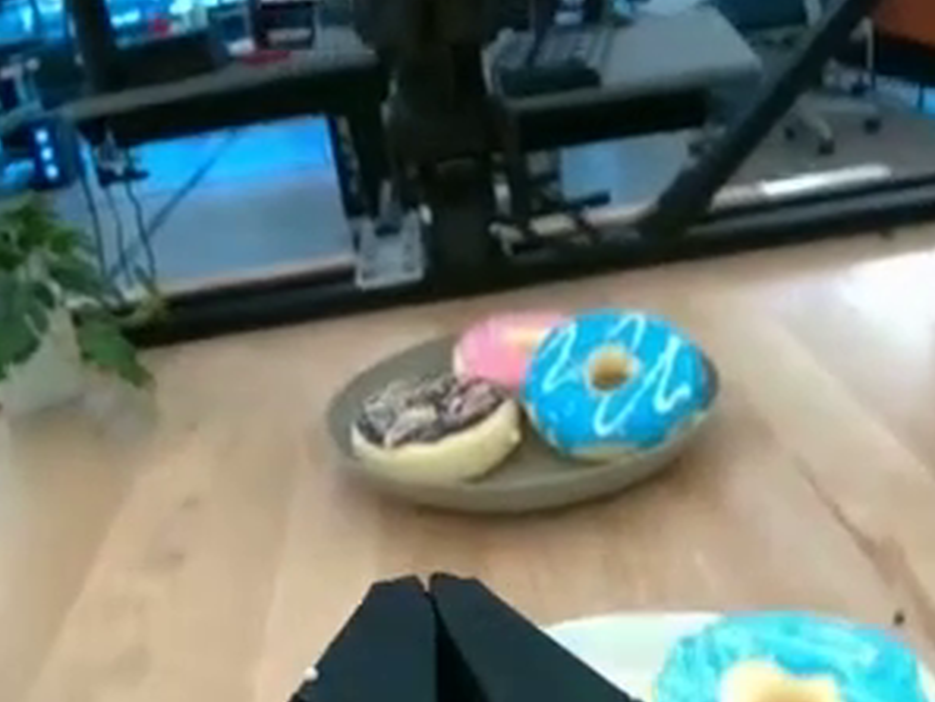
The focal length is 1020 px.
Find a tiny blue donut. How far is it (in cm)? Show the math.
Location: (621, 382)
Opposite edges: (527, 385), (716, 385)
Span in pixels = 716 − 527 = 189 px
True span ≈ 8.7 cm
Distance = focal length × true span / span in pixels = 1020 × 8.7 / 189 = 47.0 cm
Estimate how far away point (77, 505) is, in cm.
55.8
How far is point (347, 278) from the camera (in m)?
0.785
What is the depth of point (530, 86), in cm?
110.7
